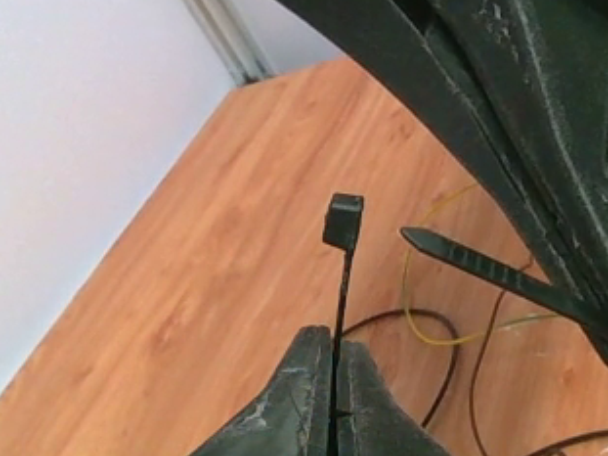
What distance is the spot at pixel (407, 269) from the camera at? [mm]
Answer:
That's 453 millimetres.
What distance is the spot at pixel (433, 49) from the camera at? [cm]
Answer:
The spot at pixel (433, 49) sits about 15.1 centimetres away.
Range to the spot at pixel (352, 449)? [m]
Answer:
Somewhere near 0.088 metres.
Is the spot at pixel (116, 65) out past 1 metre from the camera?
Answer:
nope
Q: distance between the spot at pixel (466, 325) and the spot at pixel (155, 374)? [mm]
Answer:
The distance is about 219 millimetres.
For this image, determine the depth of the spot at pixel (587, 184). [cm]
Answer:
About 12.7 centimetres from the camera.
